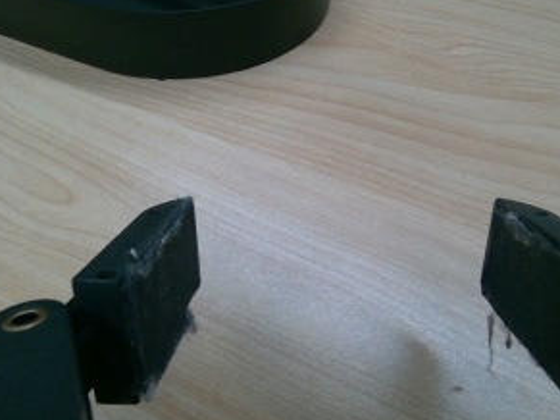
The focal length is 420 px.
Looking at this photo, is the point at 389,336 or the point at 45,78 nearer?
the point at 389,336

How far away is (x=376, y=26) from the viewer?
0.210 m

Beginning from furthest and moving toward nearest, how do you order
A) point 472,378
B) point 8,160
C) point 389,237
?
1. point 8,160
2. point 389,237
3. point 472,378

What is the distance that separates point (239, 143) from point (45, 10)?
0.097m

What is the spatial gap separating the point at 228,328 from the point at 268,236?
0.033 metres

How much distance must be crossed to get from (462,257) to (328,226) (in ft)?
0.147

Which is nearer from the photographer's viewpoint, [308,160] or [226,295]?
[226,295]

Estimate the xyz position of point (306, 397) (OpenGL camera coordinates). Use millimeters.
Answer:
(7, -49, -109)

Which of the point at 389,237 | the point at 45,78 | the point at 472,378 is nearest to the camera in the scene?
the point at 472,378

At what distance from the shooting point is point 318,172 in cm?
15.3

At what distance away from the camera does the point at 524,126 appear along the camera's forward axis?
16.7cm

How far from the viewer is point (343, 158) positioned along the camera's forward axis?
0.513 feet

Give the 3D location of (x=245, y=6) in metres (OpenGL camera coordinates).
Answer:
(-0.013, 0.079, -0.164)

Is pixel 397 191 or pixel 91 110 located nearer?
pixel 397 191

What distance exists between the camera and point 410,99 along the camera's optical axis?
0.579 ft

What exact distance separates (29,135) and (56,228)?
4.7 centimetres

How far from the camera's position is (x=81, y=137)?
163 mm

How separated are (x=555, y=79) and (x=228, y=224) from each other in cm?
16.6

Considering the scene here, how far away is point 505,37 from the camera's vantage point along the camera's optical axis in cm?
20.6

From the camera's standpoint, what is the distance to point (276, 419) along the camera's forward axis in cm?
10.6

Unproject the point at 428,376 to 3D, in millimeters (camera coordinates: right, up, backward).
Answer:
(40, -45, -111)

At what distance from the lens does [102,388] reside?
0.071m
